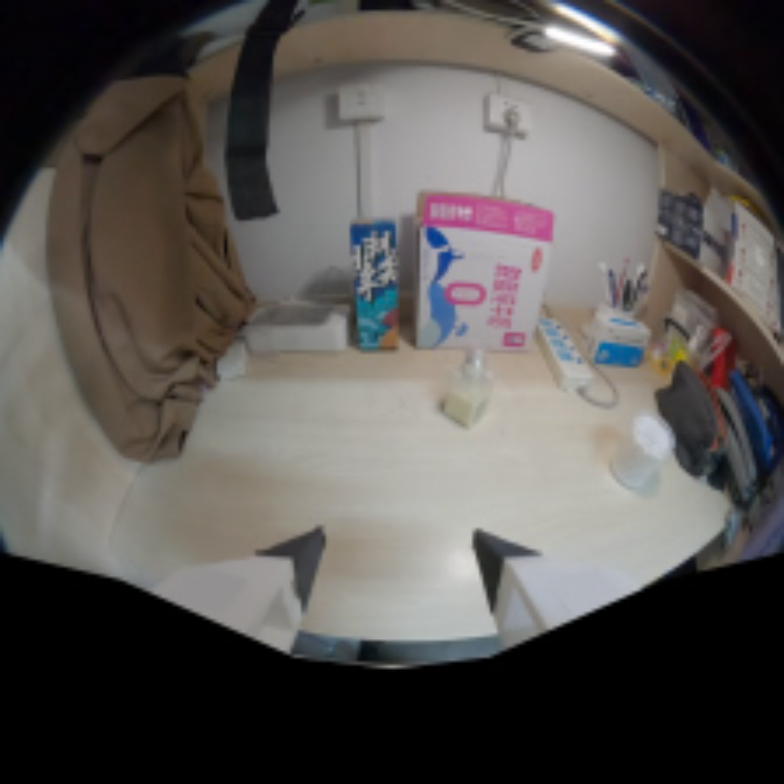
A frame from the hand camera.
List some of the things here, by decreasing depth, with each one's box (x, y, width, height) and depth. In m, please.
- white power strip: [536, 318, 56, 74], 0.528 m
- blue and white box: [588, 308, 63, 60], 0.484 m
- pink and white box: [416, 192, 137, 158], 0.444 m
- blue carton: [350, 220, 49, 130], 0.426 m
- clear glass bottle: [444, 350, 50, 77], 0.387 m
- white plastic container: [612, 413, 64, 77], 0.280 m

